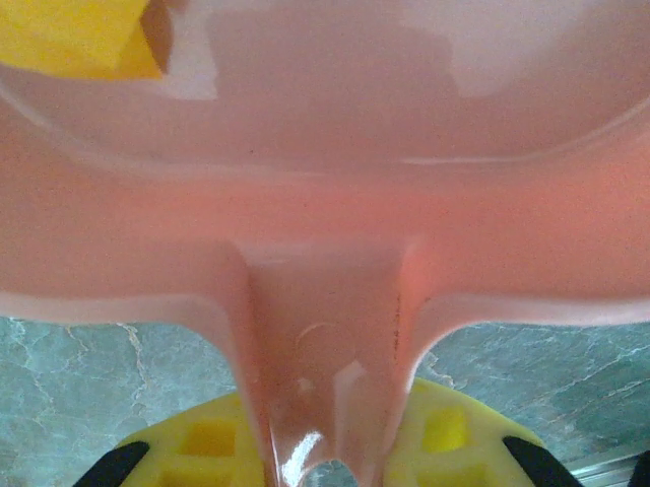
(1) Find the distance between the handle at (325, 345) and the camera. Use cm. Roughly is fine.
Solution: 7 cm
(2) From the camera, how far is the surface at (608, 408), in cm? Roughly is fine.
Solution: 18 cm
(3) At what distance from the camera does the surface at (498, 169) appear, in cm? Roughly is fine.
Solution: 7 cm
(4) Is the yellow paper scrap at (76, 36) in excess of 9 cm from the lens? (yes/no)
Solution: No
